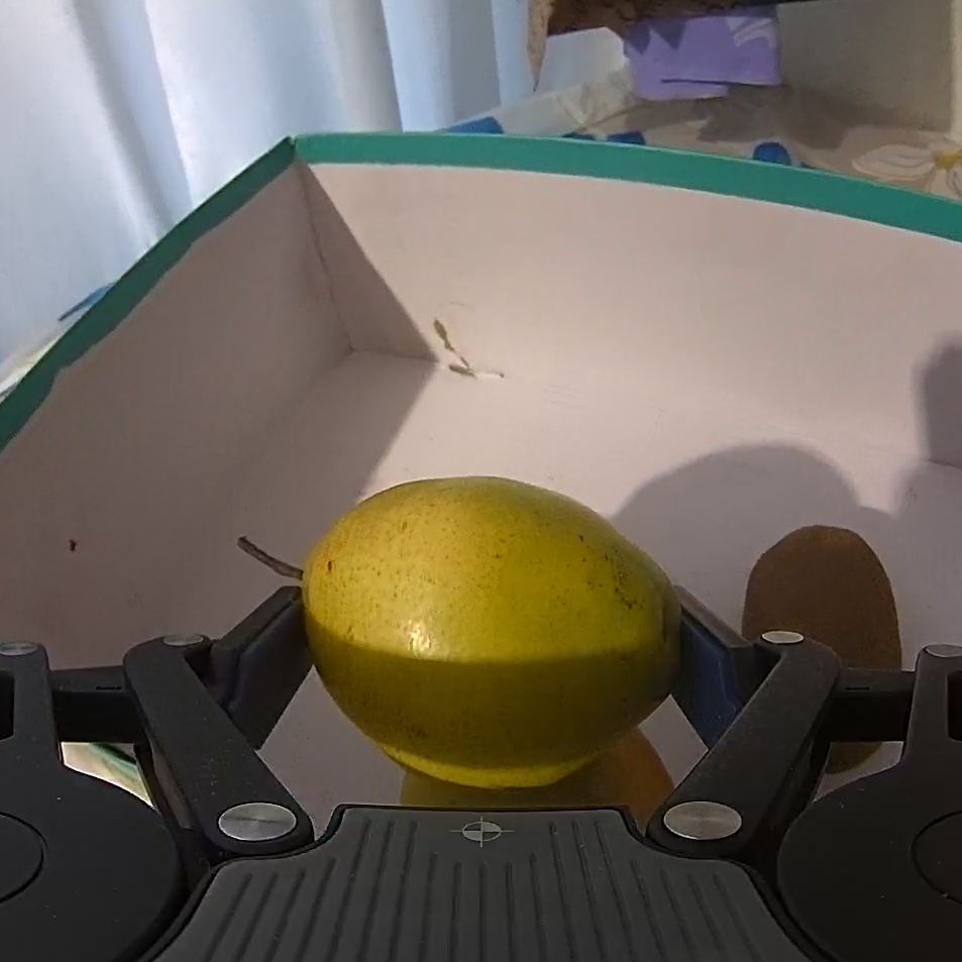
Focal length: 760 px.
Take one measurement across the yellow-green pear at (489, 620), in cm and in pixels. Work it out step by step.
True size: about 5.2 cm
Edges: (371, 739), (596, 514)
Size in pixels = sqrt((596 - 371)^2 + (739 - 514)^2) = 318 px
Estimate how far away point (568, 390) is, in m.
0.31
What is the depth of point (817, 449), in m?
0.27
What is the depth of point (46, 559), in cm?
20.0
